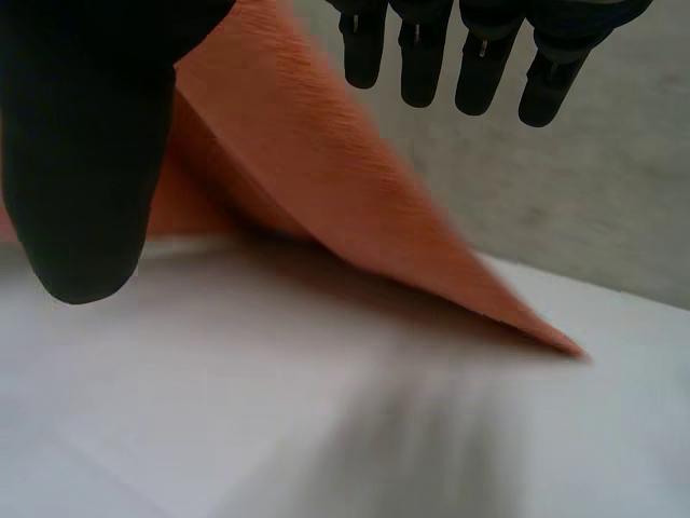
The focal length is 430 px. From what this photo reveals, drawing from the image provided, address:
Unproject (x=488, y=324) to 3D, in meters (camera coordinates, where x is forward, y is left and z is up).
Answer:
(0.391, -0.136, -0.063)

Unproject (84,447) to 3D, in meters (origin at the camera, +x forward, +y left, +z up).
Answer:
(0.208, 0.127, -0.095)

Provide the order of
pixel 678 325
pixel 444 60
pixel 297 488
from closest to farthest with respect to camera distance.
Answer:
pixel 297 488 → pixel 678 325 → pixel 444 60

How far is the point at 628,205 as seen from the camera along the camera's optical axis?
533 mm

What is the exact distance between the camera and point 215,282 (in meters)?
0.403

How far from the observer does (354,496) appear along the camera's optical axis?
20.0 centimetres

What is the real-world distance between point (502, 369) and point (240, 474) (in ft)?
0.688

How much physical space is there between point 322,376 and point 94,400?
13.6 cm

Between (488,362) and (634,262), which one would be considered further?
(634,262)

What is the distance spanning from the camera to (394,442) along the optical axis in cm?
23.7

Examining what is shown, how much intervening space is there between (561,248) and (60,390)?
0.582 m

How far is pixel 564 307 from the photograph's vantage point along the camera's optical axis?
0.470 metres

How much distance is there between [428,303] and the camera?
0.414m

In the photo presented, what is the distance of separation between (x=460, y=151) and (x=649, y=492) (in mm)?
477

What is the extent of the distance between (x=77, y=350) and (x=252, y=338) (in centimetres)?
11.6

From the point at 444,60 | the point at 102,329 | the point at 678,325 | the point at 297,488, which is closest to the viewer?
the point at 297,488

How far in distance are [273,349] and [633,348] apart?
13.12 inches

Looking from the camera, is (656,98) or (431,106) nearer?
(656,98)

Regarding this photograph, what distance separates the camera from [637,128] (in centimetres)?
51.0

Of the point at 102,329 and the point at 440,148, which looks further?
the point at 440,148

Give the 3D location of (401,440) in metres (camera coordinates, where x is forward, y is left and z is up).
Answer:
(0.239, -0.034, -0.105)

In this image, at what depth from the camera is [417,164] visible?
2.125 ft

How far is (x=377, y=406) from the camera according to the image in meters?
0.264
